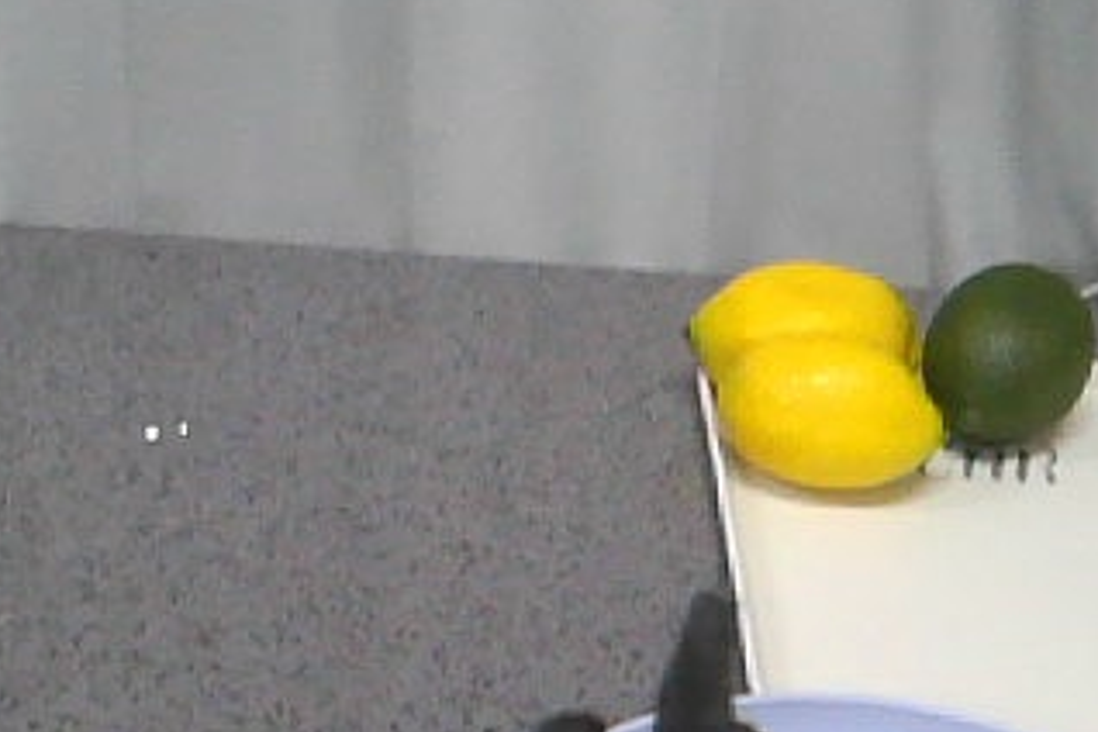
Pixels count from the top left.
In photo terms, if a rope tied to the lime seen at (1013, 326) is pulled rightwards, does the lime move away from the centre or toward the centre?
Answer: away from the centre
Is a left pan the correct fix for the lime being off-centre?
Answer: no
